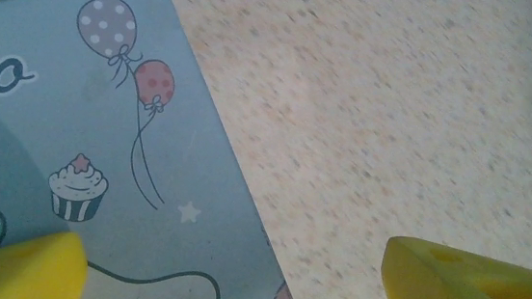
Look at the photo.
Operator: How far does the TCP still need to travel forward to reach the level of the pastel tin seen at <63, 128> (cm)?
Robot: 1.4 centimeters
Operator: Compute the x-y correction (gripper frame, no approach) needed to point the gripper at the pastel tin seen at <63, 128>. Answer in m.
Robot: Left 0.043 meters, up 0.027 meters
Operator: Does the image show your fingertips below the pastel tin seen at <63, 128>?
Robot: Yes
